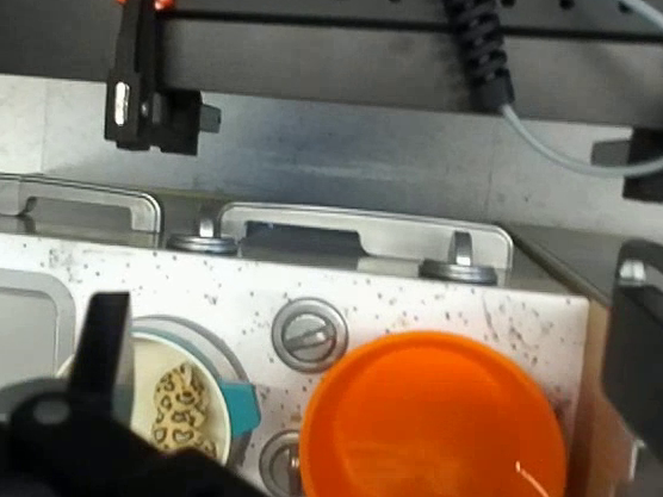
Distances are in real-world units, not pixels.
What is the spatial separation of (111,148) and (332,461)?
65.9 centimetres

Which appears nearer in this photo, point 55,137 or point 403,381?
point 403,381

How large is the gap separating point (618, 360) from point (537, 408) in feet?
1.26

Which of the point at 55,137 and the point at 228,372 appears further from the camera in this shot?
the point at 55,137

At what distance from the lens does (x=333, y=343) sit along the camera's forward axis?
0.60 m

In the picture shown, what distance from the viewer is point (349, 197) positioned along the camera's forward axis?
1.13 m

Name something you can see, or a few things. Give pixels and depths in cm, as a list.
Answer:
- grey rectangular sink basin [14,327]: 69.6 cm

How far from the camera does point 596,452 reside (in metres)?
0.54

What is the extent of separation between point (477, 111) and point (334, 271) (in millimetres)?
208

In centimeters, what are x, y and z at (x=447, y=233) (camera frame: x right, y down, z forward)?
(9.0, -1.3, 70.5)

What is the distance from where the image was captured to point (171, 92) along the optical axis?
451mm

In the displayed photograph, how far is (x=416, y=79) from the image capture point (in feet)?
1.38

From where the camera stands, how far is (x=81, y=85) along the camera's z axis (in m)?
1.08

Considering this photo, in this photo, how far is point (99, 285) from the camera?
0.62m

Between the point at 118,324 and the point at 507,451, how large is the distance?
464 millimetres

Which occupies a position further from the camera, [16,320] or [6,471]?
[16,320]

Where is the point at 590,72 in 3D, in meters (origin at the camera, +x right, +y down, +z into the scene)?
(0.118, -0.082, 0.418)

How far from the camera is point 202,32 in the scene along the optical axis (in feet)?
1.38
